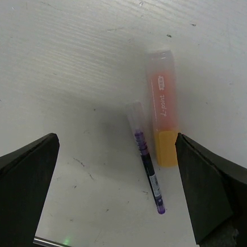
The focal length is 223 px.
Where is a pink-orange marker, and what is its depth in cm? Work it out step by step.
Pixel: (163, 117)
Edges: (159, 51), (167, 166)
Size in pixels = √((167 − 159)² + (166 − 51)²) = 115 px
Actual size ≈ 11.3 cm
Depth = focal length × actual size / size in pixels = 223 × 11.3 / 115 = 21.9 cm
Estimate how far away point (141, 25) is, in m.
0.189
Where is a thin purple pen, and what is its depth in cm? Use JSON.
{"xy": [148, 158], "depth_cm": 23.4}
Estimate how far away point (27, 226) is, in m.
0.105
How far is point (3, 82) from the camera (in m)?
0.216
